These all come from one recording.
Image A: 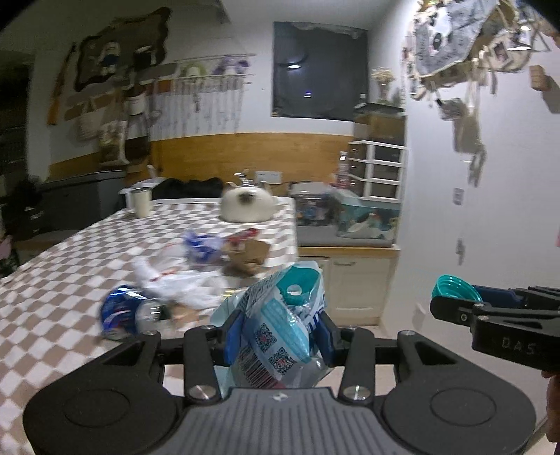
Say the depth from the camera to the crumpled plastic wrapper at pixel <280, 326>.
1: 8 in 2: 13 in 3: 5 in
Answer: 3
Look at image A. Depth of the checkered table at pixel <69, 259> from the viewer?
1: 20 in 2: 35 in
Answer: 1
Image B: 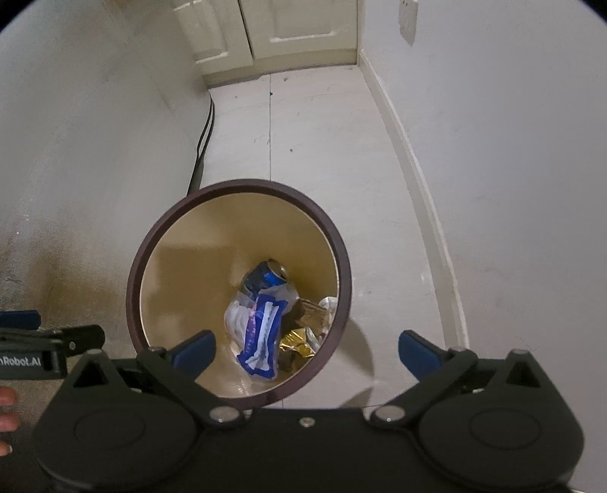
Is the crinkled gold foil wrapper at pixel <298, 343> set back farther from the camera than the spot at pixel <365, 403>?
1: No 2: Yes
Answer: 1
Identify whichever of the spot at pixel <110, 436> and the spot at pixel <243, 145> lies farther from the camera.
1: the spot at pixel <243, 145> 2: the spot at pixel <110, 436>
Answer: 1
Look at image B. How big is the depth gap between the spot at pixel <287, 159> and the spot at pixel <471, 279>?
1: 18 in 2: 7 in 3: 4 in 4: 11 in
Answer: 4
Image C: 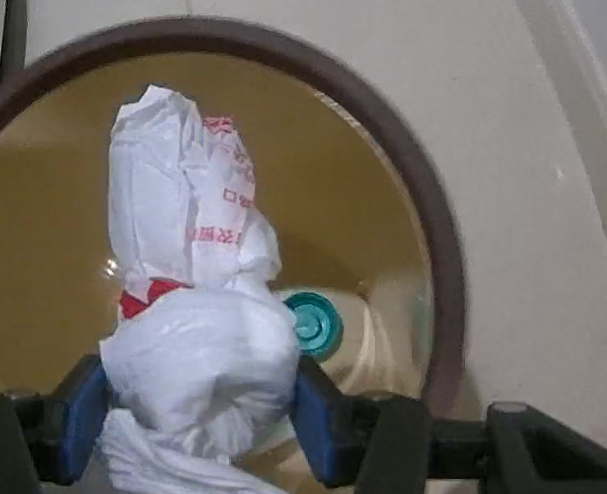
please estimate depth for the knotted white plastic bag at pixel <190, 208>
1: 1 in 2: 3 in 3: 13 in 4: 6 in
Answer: 4
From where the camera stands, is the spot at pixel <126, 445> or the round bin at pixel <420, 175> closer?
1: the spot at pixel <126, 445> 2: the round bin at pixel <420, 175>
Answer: 1
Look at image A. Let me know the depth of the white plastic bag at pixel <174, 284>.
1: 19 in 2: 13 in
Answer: 2
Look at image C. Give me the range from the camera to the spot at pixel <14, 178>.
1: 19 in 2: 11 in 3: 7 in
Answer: 2
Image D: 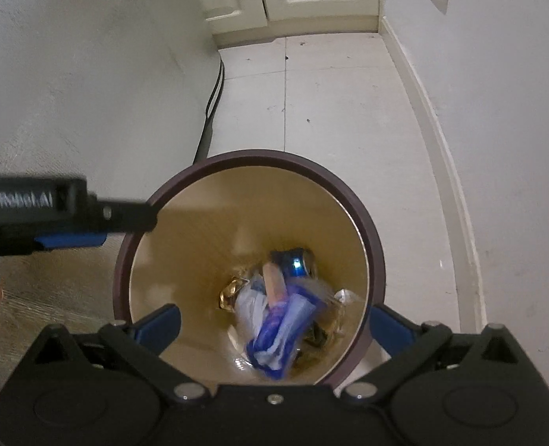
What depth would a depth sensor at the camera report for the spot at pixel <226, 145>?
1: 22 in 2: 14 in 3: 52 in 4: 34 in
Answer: 1
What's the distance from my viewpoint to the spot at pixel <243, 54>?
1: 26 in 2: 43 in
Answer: 1
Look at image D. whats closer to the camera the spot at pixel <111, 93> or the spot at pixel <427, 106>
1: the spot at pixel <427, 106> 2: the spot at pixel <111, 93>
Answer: 2
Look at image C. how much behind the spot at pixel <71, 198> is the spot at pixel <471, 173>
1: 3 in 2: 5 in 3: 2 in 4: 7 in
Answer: 4
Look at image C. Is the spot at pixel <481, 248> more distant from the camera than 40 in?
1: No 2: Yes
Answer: 1
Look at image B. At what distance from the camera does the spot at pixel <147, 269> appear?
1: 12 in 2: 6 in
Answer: 1
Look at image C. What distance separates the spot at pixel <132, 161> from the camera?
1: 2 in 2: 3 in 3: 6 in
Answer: 3
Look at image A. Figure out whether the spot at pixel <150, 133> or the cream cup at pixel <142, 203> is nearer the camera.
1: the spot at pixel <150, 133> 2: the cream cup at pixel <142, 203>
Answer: 2
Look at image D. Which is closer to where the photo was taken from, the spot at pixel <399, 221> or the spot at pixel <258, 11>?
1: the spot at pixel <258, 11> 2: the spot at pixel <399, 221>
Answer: 2
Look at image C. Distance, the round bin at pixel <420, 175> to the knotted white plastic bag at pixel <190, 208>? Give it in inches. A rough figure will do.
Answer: 4 in
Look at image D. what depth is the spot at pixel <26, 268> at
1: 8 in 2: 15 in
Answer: 1
